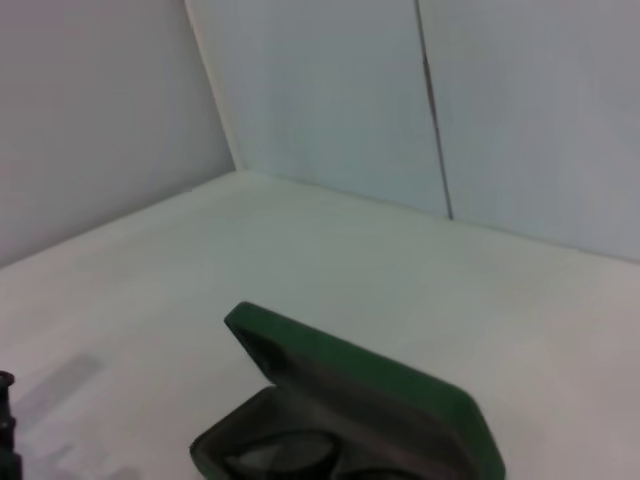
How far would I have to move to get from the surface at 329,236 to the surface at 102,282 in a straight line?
217 millimeters
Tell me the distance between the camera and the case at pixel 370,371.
279 millimeters
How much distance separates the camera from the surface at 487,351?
371 millimeters
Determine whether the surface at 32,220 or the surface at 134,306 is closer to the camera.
the surface at 134,306
